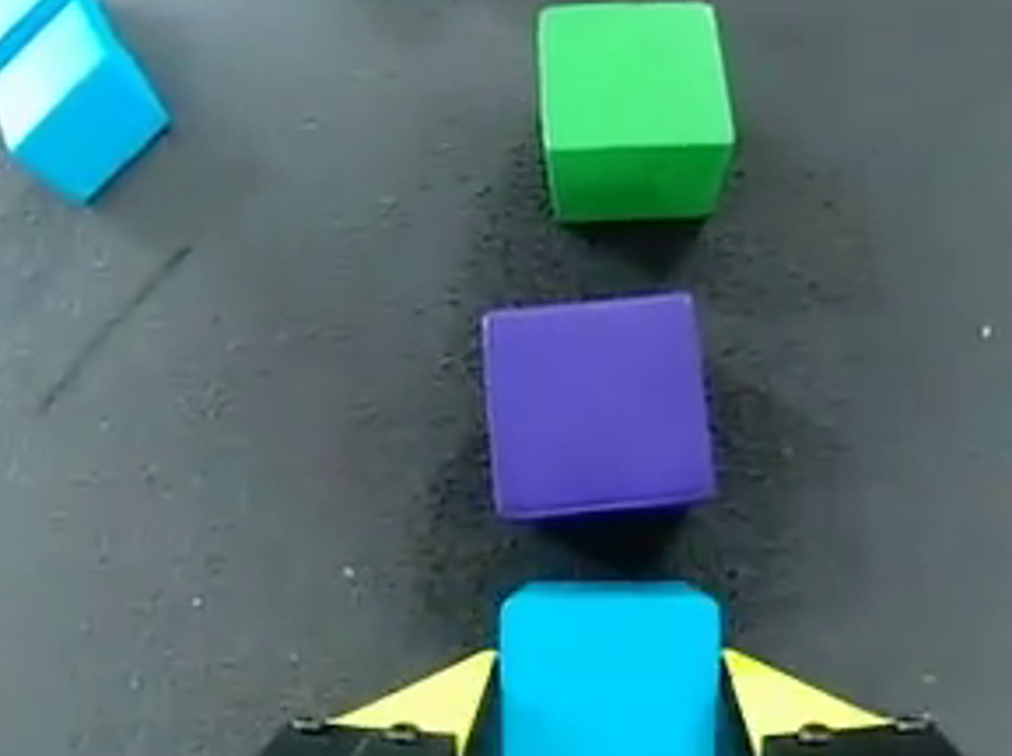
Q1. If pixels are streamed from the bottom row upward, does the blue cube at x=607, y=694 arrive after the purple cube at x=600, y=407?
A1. no

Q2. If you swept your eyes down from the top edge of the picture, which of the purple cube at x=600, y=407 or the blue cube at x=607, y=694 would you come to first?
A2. the purple cube

